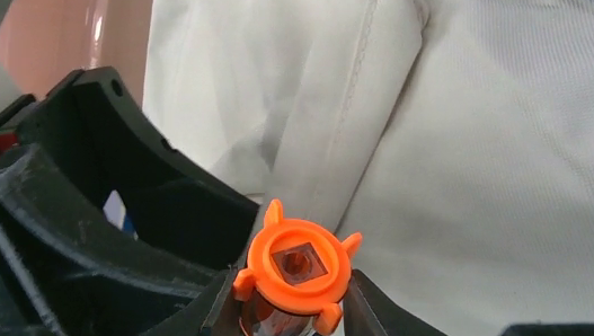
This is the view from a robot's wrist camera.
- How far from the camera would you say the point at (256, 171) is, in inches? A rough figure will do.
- 9 inches
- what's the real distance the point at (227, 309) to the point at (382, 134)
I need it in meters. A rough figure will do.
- 0.11 meters
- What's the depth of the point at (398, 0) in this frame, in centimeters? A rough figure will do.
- 18 centimeters
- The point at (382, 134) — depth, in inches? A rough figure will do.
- 8 inches
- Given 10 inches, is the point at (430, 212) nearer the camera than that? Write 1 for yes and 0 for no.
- 1
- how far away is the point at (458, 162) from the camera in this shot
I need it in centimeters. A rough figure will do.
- 17 centimeters
